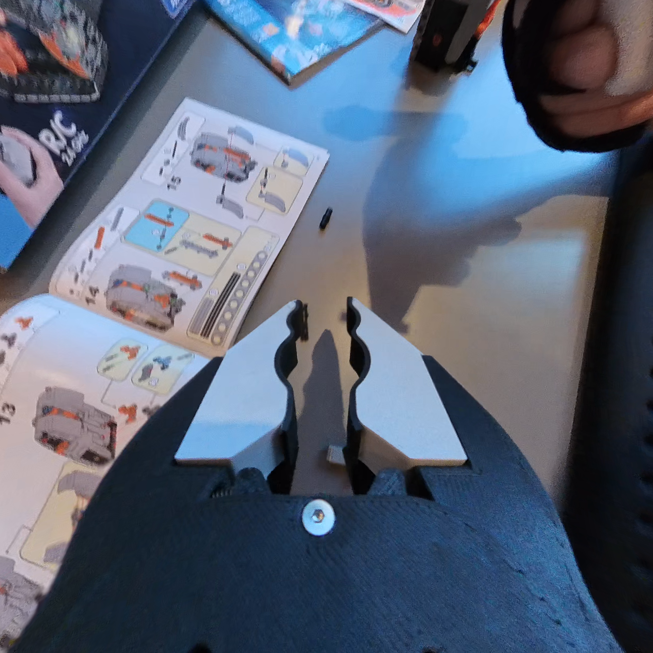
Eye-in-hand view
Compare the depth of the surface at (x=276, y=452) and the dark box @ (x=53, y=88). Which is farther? The dark box @ (x=53, y=88).
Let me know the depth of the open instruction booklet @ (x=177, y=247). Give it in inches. 7.4 in.
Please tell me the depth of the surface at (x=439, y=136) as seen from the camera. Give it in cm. 23.5 cm.
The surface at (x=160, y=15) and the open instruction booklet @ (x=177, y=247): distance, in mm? 176 mm.
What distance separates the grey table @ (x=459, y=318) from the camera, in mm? 197 mm.
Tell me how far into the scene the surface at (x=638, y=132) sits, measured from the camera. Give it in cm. 14.3 cm.
